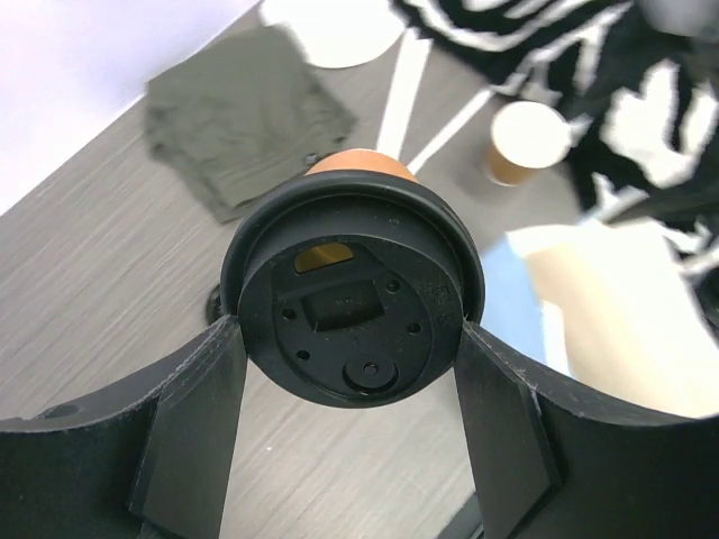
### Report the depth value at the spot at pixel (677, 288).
Approximately 32.7 cm

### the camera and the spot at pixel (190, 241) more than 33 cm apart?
Yes

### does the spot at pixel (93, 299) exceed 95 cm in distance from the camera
No

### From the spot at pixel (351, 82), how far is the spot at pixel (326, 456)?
Approximately 52.3 cm

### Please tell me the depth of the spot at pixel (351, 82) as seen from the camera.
Approximately 65.5 cm

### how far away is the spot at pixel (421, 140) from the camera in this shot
Approximately 63.7 cm

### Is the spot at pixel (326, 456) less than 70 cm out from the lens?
Yes

